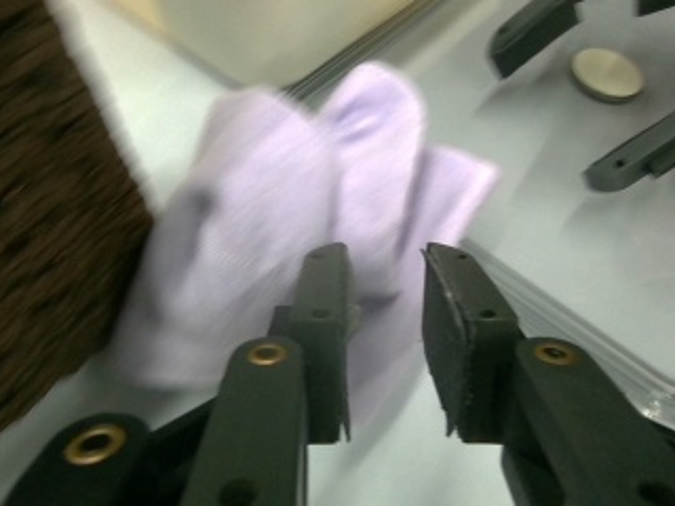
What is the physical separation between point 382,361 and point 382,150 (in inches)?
2.40

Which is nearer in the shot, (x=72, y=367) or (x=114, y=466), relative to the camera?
(x=114, y=466)

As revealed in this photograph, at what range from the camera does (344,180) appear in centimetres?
13.0

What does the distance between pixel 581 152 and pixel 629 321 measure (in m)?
0.081

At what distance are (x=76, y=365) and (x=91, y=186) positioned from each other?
0.199ft

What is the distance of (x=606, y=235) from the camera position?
182 millimetres

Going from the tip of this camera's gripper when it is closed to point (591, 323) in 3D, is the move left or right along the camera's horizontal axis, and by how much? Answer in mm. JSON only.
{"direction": "right", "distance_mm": 79}

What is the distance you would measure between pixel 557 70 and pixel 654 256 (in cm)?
11.0

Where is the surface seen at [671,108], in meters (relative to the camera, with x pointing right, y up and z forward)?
(0.168, 0.073, 0.226)

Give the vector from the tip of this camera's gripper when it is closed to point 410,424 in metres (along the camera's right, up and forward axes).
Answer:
(0.010, -0.045, 0.025)

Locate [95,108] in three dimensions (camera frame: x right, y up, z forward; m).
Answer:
(-0.045, 0.027, 0.085)

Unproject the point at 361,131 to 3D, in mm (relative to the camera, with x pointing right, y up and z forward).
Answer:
(7, 37, 139)

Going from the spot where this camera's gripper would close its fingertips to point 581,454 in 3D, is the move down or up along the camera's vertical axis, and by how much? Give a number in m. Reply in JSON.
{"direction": "down", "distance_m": 0.017}

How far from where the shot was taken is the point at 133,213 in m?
0.112

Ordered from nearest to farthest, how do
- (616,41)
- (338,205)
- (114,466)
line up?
1. (114,466)
2. (338,205)
3. (616,41)

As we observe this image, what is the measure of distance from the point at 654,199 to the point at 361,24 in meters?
0.151

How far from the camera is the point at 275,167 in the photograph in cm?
10.9

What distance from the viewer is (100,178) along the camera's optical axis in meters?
0.097

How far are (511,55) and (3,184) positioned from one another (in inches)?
7.55

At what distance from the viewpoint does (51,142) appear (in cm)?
8.2

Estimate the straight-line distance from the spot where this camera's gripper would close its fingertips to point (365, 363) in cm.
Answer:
2.9

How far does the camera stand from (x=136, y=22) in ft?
0.707

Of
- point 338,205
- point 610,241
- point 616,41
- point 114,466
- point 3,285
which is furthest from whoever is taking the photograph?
point 616,41

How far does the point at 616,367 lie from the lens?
0.153 m

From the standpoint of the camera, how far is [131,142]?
179 millimetres

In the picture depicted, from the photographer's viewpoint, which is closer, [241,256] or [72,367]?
[241,256]
